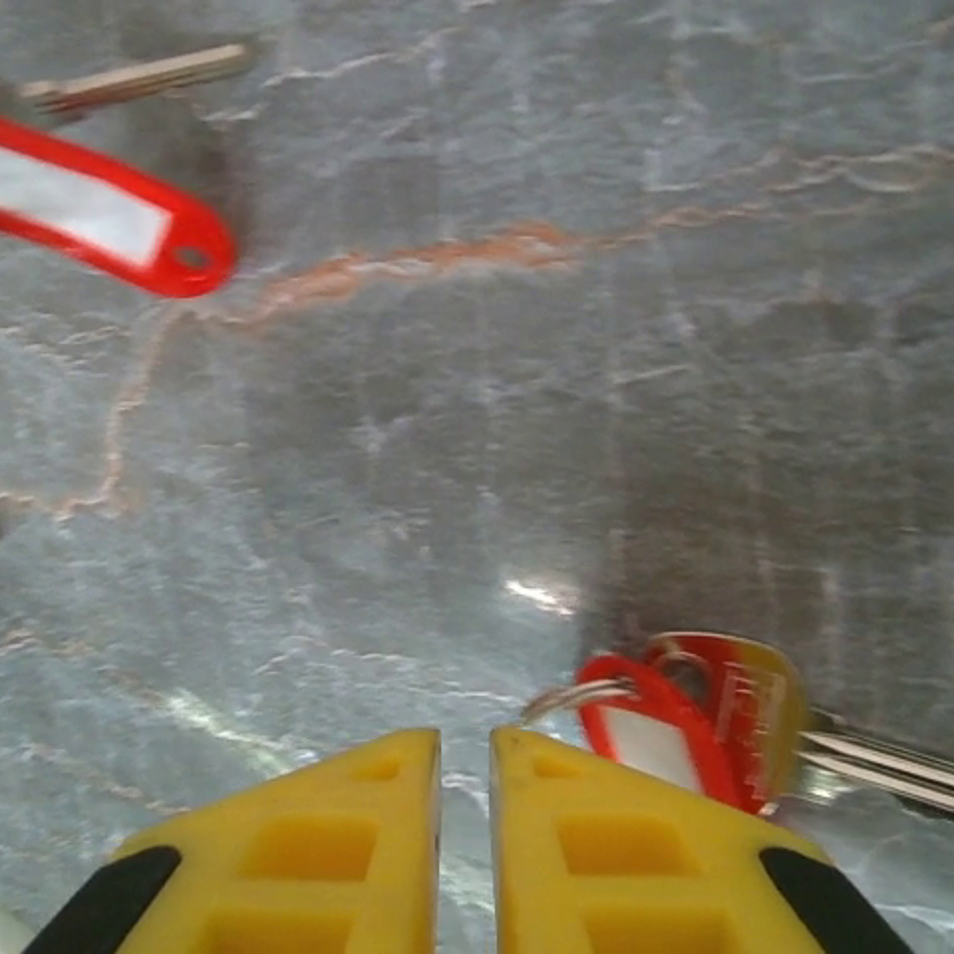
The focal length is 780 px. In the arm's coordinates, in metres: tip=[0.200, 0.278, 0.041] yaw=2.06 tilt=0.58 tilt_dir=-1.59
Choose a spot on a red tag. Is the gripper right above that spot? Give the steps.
Red tag: pixel (680, 726)
Going straight down, the gripper lands at: (552, 681)
Error right in the picture ≈ 0.020 m
Error up in the picture ≈ 0.002 m
Picture right, in the arm's axes = (cos(yaw), sin(yaw)) = (cos(2.06), sin(2.06)) = (-0.470, 0.883)
Picture up, in the arm's axes = (-sin(yaw), cos(yaw)) = (-0.883, -0.470)
Move = error right × picture right + error up × picture up = 0.020 × (-0.470, 0.883) + 0.002 × (-0.883, -0.470) = (-0.011, 0.017) m
New position = tip + move = (0.200, 0.278) + (-0.011, 0.017) = (0.189, 0.295) m
Distance to move = √((-0.011)² + 0.017²) = 0.02025 m
Lined up (within 0.02 m)? 0.02025 ≥ 0.02, so no
